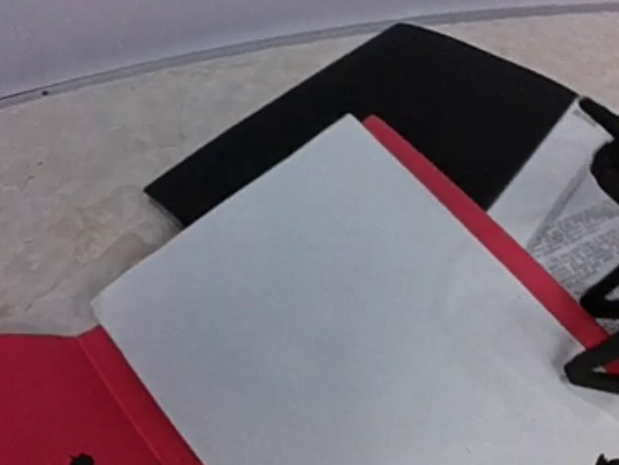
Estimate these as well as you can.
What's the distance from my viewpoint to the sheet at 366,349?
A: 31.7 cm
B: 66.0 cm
A
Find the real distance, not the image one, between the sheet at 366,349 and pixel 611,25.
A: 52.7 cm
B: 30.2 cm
A
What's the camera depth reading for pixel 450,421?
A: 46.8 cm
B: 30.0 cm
B
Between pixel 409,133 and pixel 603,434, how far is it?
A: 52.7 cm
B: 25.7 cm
B
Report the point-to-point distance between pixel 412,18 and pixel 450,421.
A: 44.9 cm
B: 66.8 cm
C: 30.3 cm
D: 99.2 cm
A
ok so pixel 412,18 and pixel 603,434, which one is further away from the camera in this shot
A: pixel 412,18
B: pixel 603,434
A
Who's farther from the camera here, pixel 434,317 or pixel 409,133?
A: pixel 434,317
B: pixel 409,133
B
